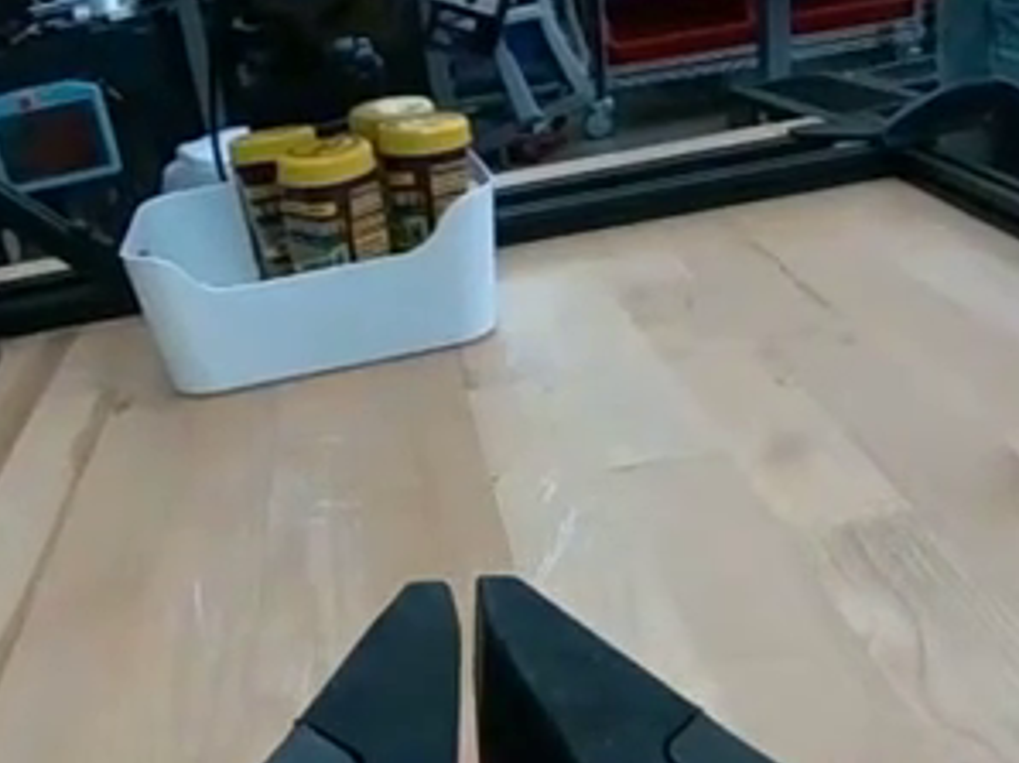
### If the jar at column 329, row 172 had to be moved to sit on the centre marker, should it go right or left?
right

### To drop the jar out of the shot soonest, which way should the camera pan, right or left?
right

